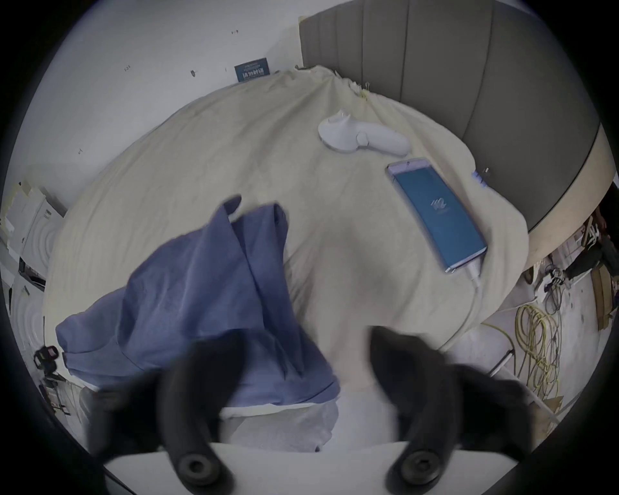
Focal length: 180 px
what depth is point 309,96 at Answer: I'd say 13 in.
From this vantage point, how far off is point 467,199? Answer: About 6 in.
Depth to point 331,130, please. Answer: 9 in from the camera.
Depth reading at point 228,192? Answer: That's 9 in.
